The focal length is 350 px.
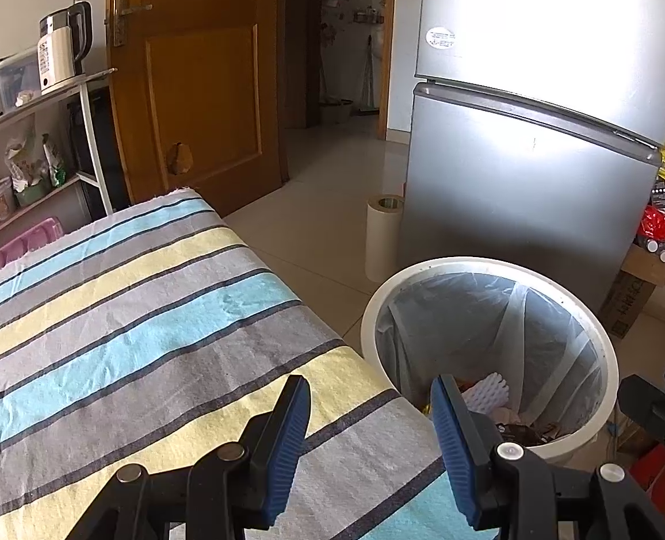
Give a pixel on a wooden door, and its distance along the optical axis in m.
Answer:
[194, 62], 1.074 m

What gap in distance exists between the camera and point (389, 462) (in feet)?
0.51

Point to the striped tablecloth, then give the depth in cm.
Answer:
(90, 327), 23.9 cm

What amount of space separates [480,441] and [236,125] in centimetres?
151.7

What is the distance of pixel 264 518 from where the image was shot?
0.06m

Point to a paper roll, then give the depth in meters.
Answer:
(383,235), 0.991 meters

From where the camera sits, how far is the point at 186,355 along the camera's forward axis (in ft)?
0.71

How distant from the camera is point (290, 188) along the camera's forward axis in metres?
1.74

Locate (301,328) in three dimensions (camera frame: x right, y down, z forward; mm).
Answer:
(-21, 40, 238)

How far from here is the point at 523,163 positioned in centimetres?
53.4

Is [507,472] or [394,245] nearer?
[507,472]

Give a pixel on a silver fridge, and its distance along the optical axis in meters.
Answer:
[539, 120], 0.482 meters

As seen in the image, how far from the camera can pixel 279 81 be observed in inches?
57.58

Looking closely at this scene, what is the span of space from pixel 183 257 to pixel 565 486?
1.078 ft

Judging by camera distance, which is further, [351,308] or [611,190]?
[351,308]

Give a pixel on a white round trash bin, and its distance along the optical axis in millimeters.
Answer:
(605, 350), 249 millimeters

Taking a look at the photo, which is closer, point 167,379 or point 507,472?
point 507,472

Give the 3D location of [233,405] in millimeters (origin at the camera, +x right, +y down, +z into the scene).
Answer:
(-59, 76, 187)

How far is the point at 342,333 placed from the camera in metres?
0.93

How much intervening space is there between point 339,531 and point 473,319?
315mm

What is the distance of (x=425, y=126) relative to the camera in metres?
0.62

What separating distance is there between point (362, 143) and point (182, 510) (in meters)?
2.56
